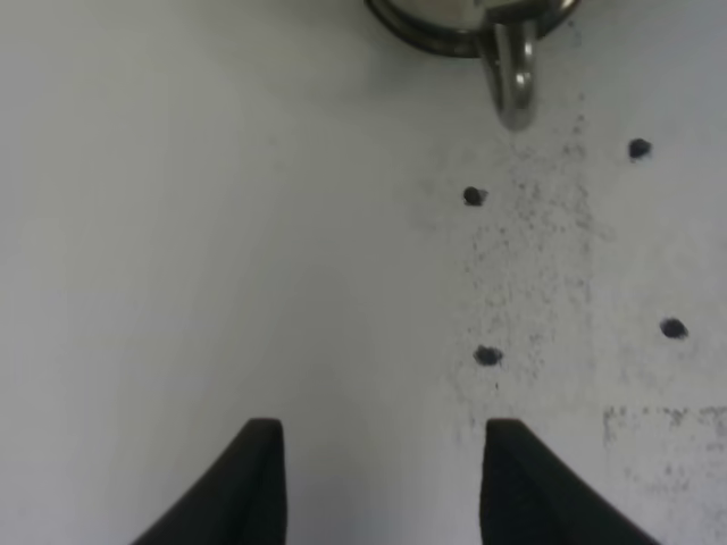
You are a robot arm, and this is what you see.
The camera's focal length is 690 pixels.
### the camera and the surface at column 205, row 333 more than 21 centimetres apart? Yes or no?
Yes.

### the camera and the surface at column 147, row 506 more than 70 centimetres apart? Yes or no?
No.

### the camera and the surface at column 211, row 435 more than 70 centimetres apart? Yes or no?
No.

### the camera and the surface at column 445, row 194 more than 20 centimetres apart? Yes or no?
Yes.

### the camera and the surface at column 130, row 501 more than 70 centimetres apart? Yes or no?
No.

